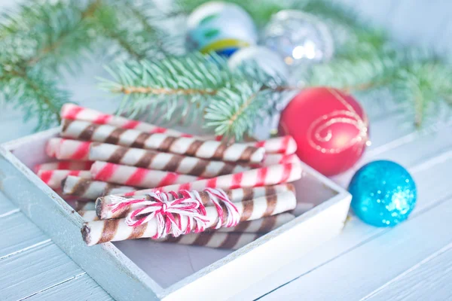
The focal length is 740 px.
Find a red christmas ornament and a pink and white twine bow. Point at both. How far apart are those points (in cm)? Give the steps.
Red christmas ornament: pixel (326, 129), depth ≈ 49.0 cm
Pink and white twine bow: pixel (179, 211), depth ≈ 41.0 cm
Gap in the image plane ≈ 10.3 cm
Depth gap = 49.0 − 41.0 = 8.0 cm
Total distance = √(gap in the image plane² + depth gap²) = √(10.3² + 8.0²) = 13.0 cm
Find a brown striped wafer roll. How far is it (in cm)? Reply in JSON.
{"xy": [211, 217], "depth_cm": 41.9}
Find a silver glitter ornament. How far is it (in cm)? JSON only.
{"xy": [299, 38], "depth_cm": 59.2}
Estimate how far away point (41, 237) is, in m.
0.45
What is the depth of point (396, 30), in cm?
72.8
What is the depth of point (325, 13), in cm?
70.3
